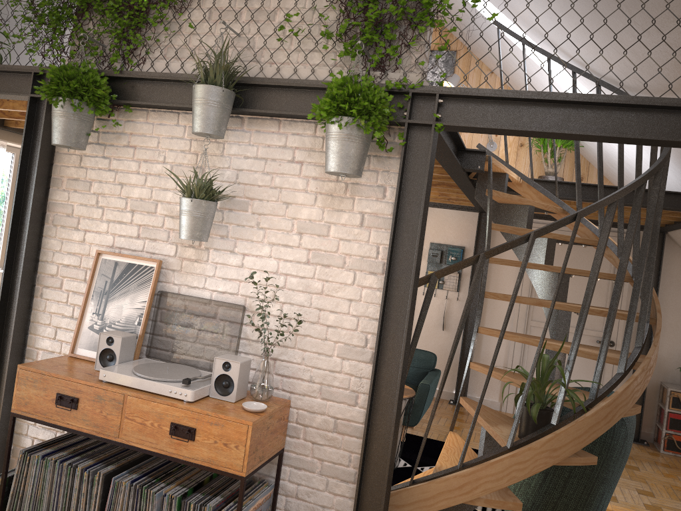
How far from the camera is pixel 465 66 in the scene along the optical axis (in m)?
7.43

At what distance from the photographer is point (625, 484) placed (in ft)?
16.9

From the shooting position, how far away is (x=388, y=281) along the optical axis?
2739mm

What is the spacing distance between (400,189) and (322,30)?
87 cm

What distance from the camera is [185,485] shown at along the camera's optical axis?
2699 mm

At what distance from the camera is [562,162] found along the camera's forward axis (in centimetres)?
657

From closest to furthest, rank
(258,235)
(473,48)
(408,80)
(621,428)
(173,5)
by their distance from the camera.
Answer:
(408,80)
(258,235)
(173,5)
(621,428)
(473,48)

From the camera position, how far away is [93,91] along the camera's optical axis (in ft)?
10.2

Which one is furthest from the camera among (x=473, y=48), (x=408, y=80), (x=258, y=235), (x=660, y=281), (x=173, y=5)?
(x=473, y=48)

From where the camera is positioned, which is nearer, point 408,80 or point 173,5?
point 408,80

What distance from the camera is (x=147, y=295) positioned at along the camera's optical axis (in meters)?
3.11

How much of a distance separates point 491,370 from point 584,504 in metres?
1.69

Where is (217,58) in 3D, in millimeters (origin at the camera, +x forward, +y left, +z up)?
(2923, 609, 851)

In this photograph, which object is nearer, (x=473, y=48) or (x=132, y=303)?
(x=132, y=303)

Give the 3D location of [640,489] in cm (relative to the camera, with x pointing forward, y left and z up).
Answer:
(507, -258, -223)

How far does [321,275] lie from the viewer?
290 centimetres

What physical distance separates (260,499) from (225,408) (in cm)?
48

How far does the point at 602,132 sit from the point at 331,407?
1.76m

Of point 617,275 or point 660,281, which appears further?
point 660,281

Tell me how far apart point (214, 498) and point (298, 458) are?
17.9 inches

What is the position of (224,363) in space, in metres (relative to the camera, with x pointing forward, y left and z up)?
(2.74, 0.54, -0.62)

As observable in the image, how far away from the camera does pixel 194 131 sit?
113 inches

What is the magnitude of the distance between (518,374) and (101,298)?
2.45 metres
